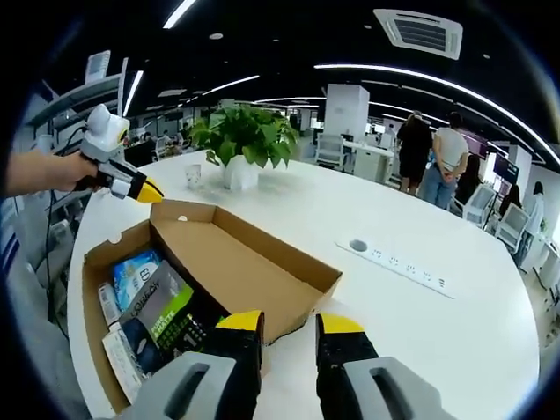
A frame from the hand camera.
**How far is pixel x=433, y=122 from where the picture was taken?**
roughly 400.3 centimeters

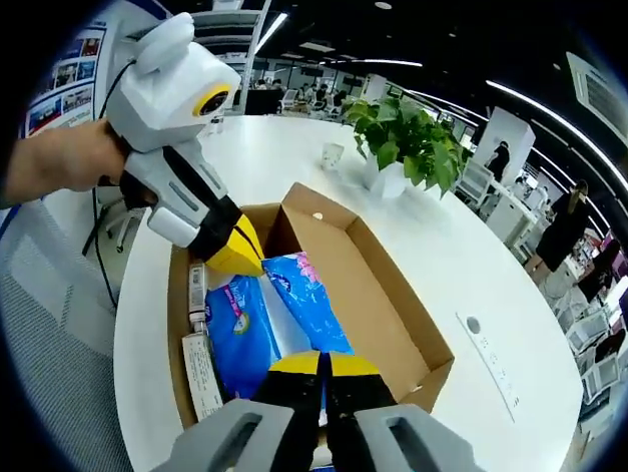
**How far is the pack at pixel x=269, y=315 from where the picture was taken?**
roughly 14.0 centimeters

